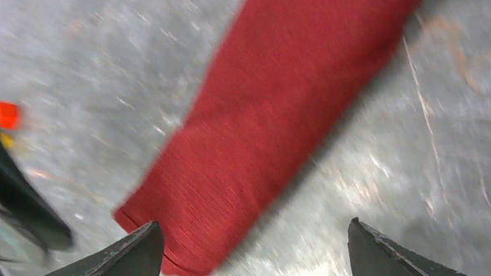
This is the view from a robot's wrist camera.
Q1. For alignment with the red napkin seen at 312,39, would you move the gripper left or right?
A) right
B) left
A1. A

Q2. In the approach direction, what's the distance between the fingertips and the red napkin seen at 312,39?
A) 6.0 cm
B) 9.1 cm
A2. B

